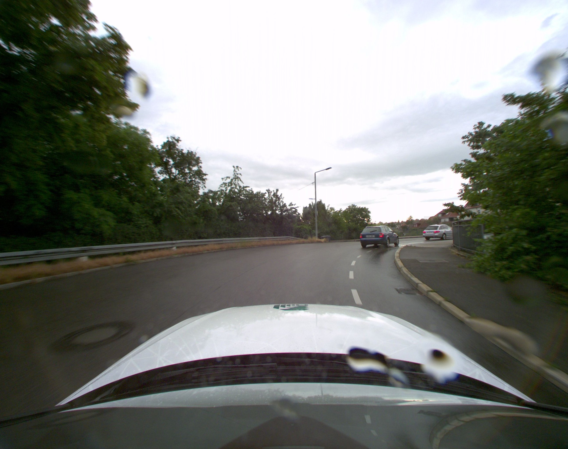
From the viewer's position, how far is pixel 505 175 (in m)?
5.02

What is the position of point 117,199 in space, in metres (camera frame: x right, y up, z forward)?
(-9.20, 1.26, 11.45)

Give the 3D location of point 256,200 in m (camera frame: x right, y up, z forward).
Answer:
(-3.14, 2.17, 20.91)

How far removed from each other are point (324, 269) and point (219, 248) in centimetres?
864

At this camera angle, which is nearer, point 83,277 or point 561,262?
point 561,262

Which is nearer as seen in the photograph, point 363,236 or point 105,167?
point 105,167

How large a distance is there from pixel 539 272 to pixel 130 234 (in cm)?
1552

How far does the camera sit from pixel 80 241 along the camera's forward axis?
388 inches

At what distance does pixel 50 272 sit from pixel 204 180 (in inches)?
587

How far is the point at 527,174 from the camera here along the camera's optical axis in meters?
4.78

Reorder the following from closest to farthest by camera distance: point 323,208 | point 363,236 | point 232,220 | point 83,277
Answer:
point 83,277
point 363,236
point 232,220
point 323,208

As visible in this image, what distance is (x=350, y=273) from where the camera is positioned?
656 cm

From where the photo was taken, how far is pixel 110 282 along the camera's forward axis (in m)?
5.61

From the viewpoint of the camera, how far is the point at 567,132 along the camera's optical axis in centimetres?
355

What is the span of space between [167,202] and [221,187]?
7618 millimetres

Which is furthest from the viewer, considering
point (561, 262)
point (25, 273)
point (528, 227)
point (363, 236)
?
point (363, 236)

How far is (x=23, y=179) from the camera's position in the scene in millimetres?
7613

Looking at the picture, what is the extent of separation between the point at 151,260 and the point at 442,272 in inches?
415

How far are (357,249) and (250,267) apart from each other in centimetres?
764

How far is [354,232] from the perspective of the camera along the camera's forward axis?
31.0 metres

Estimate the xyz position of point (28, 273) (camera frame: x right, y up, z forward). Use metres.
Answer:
(-6.68, -1.27, 5.48)

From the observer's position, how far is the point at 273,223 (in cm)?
2409

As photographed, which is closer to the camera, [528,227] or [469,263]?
[528,227]
